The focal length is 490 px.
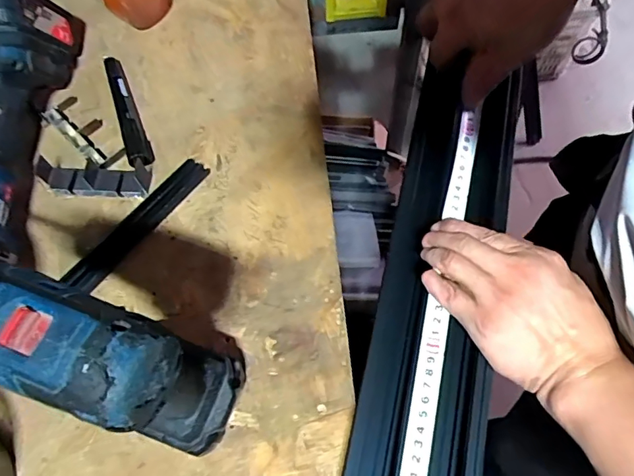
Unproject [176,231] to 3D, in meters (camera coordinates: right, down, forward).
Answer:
(-0.129, -0.006, 0.448)

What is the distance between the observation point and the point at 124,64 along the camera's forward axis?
1.738 feet

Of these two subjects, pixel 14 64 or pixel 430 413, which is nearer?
pixel 430 413

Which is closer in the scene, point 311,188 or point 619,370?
point 619,370

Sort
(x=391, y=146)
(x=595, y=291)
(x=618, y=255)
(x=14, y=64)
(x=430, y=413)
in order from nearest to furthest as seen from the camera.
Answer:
(x=618, y=255) < (x=430, y=413) < (x=595, y=291) < (x=14, y=64) < (x=391, y=146)

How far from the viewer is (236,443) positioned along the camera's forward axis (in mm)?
370

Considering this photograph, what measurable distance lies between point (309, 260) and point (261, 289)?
1.93 inches

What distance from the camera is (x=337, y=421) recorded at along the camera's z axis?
1.223 feet

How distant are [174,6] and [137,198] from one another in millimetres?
254

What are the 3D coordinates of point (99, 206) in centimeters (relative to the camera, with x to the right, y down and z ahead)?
(-20.7, -3.1, 46.5)

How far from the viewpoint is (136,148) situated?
0.466 metres

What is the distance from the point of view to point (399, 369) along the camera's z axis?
1.267 ft

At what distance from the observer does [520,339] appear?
0.338m

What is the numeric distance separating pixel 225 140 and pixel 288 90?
87 mm

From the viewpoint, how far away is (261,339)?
40.0 centimetres

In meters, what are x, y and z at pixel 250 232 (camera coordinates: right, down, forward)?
(-0.061, -0.005, 0.442)

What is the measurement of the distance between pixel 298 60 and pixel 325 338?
0.978 feet

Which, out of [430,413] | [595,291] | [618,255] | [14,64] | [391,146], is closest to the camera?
[618,255]

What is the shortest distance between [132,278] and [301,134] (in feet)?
0.685

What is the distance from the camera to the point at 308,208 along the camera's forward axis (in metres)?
0.451

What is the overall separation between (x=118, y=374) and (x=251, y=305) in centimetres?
23.1

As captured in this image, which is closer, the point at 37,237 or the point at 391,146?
the point at 37,237

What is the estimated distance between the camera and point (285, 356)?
0.393 metres
